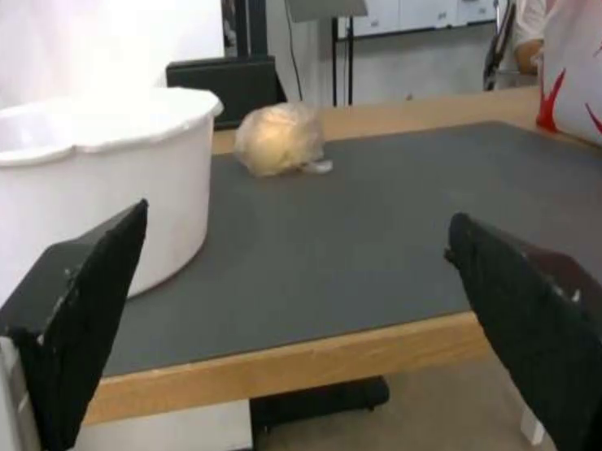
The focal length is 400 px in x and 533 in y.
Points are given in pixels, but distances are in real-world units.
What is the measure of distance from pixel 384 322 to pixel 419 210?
0.521ft

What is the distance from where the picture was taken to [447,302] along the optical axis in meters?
0.287

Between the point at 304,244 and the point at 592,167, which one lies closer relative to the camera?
the point at 304,244

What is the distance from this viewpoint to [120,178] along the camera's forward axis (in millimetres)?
252

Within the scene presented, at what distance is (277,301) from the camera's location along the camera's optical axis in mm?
291

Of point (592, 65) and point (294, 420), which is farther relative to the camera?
point (294, 420)

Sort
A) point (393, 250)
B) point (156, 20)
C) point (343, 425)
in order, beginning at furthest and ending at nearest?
point (343, 425) → point (156, 20) → point (393, 250)

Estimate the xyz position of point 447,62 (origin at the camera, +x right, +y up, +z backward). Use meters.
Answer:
(1.188, 0.995, -3.330)

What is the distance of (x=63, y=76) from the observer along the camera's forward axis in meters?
0.766

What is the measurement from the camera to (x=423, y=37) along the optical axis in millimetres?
3224

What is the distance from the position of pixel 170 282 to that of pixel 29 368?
24.3cm

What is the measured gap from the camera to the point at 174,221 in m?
0.299

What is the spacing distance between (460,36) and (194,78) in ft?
10.219

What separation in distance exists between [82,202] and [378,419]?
121.5 centimetres

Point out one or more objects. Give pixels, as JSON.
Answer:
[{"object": "small clear yellowish bag", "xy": [278, 139]}]

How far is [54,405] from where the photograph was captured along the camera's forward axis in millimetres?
77

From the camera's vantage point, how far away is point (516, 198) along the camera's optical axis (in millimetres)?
419

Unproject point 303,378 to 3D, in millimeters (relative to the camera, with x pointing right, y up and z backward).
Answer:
(1, -76, -264)
